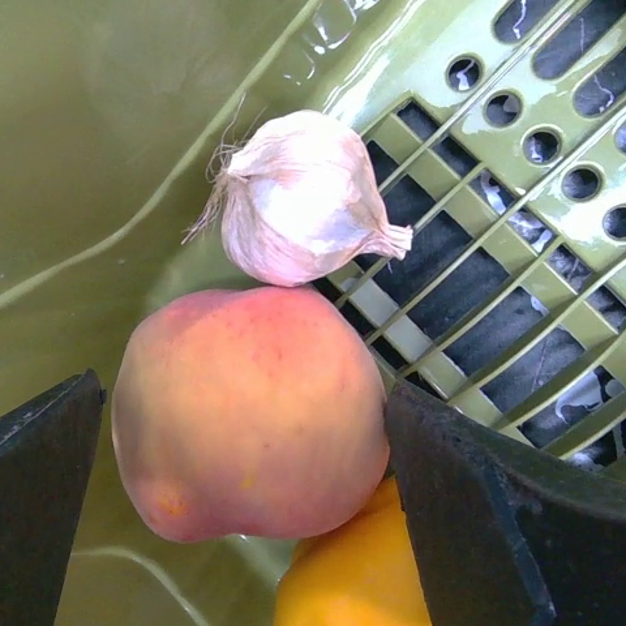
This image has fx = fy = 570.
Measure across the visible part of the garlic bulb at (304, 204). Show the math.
Physical span ≈ 5.4 cm
Endpoints: (230, 160), (397, 259)
Span in pixels = sqrt((397 - 230)^2 + (259 - 160)^2) = 194 px
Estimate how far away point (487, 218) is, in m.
0.171
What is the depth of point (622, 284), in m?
0.163
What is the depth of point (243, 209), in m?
0.145
